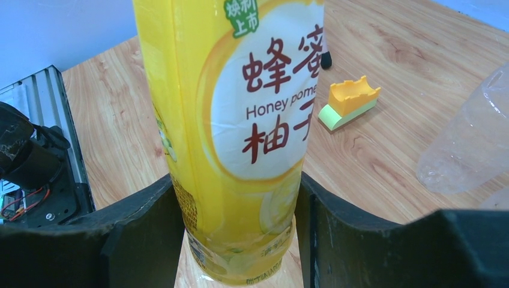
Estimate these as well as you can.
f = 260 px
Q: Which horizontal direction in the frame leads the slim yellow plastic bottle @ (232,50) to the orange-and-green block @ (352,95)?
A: right
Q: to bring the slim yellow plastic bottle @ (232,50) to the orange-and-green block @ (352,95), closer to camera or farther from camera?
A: farther
